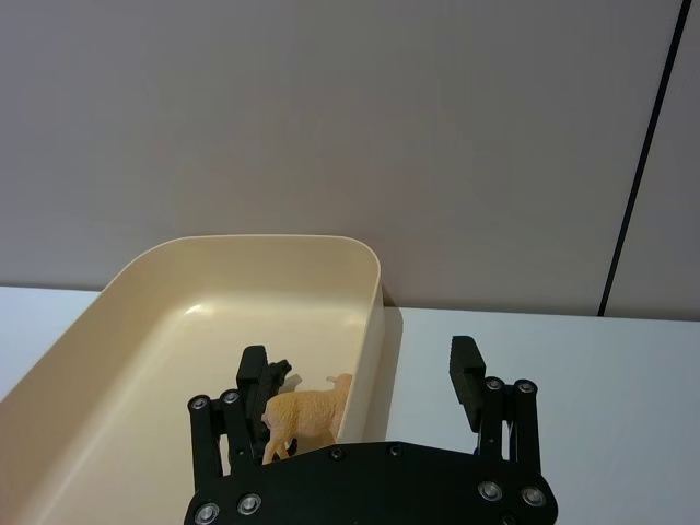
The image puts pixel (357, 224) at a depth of 357 millimeters.
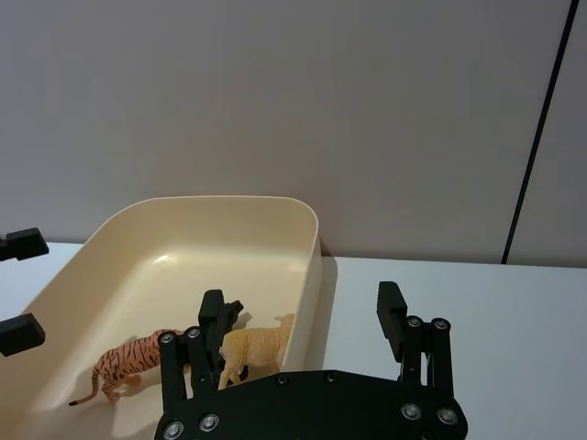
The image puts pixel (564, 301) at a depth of 317 millimeters.
